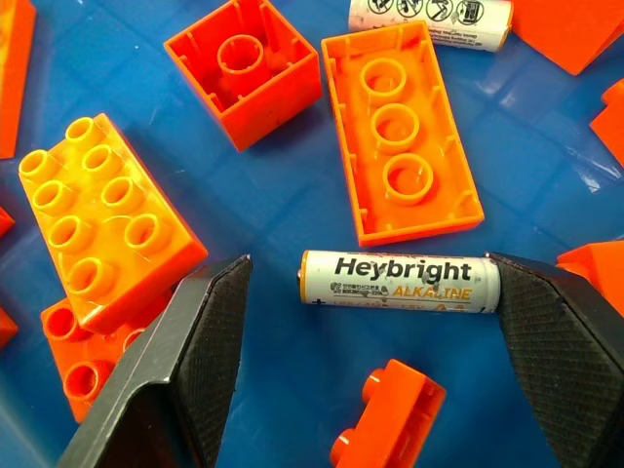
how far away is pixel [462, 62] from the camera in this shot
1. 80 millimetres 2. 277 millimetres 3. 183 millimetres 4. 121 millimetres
4.
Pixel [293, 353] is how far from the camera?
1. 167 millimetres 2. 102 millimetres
2.
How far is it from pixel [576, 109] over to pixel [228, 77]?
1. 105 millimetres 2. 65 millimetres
1.
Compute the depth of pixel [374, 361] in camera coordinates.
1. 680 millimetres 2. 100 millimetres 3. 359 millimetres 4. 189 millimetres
2.
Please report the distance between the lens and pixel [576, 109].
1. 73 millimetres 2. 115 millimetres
2.
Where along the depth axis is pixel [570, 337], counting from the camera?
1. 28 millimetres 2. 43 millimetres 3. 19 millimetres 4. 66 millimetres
4.
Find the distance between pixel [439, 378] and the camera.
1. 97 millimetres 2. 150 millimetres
1.
